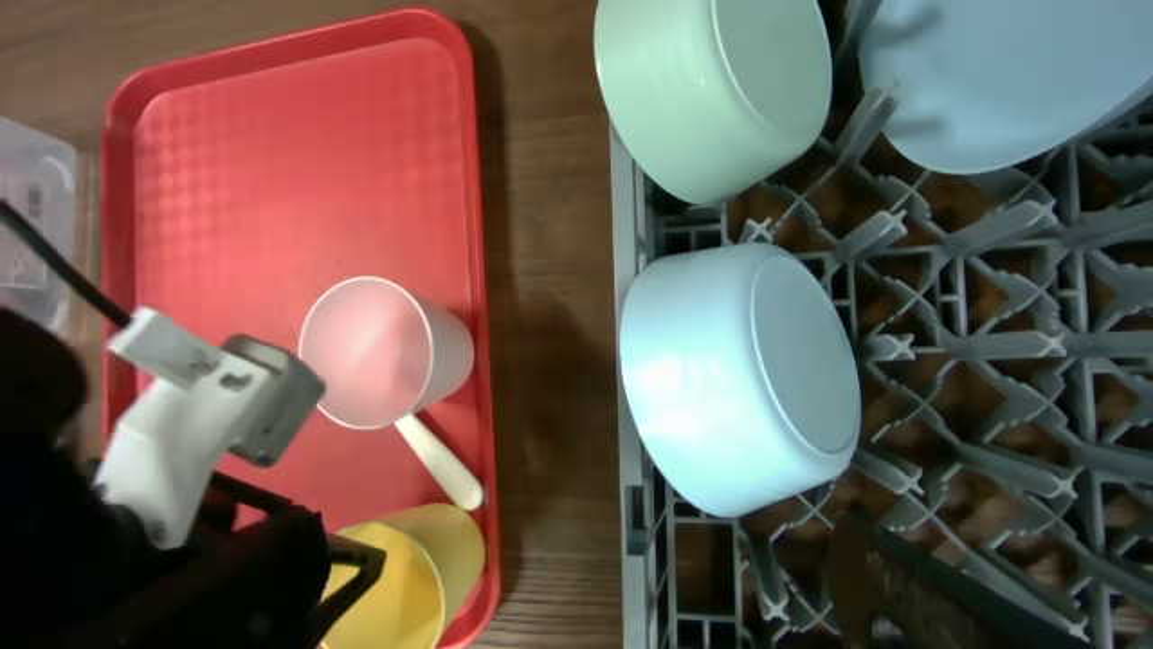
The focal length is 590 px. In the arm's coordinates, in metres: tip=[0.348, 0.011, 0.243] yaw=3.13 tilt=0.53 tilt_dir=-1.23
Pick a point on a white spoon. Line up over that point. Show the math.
White spoon: at (442, 466)
Where the gripper would land: (640, 439)
Offset right in the image: about -0.133 m
Offset up in the image: about -0.036 m
Image right, in the arm's axes = (cos(yaw), sin(yaw)) = (cos(3.13), sin(3.13)) = (-1.000, 0.012)
Image up, in the arm's axes = (-sin(yaw), cos(yaw)) = (-0.012, -1.000)
Move = offset right * image right + offset up * image up = -0.133 * (-1.000, 0.012) + (-0.036) * (-0.012, -1.000) = (0.133, 0.034) m
Goal = tip + move = (0.348, 0.011) + (0.133, 0.034) = (0.481, 0.045) m
Length of the move = sqrt(0.133^2 + 0.034^2) = 0.137 m
Lined up before moving (within 0.02 m)? 0.137 >= 0.02, so no
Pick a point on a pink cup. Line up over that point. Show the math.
Pink cup: at (370, 352)
Where the gripper would land: (640, 439)
Offset right in the image: about -0.160 m
Offset up in the image: about 0.033 m
Image right, in the arm's axes = (cos(yaw), sin(yaw)) = (cos(3.13), sin(3.13)) = (-1.000, 0.012)
Image up, in the arm's axes = (-sin(yaw), cos(yaw)) = (-0.012, -1.000)
Move = offset right * image right + offset up * image up = -0.160 * (-1.000, 0.012) + 0.033 * (-0.012, -1.000) = (0.160, -0.035) m
Goal = tip + move = (0.348, 0.011) + (0.160, -0.035) = (0.508, -0.024) m
Length of the move = sqrt(0.160^2 + (-0.035)^2) = 0.164 m
Lined up before moving (within 0.02 m)? 0.164 >= 0.02, so no
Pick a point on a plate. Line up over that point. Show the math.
Plate: at (1009, 82)
Where the gripper would land: (640, 439)
Offset right in the image: about 0.142 m
Offset up in the image: about 0.141 m
Image right, in the arm's axes = (cos(yaw), sin(yaw)) = (cos(3.13), sin(3.13)) = (-1.000, 0.012)
Image up, in the arm's axes = (-sin(yaw), cos(yaw)) = (-0.012, -1.000)
Move = offset right * image right + offset up * image up = 0.142 * (-1.000, 0.012) + 0.141 * (-0.012, -1.000) = (-0.144, -0.139) m
Goal = tip + move = (0.348, 0.011) + (-0.144, -0.139) = (0.204, -0.128) m
Length of the move = sqrt((-0.144)^2 + (-0.139)^2) = 0.200 m
Lined up before moving (within 0.02 m)? 0.200 >= 0.02, so no
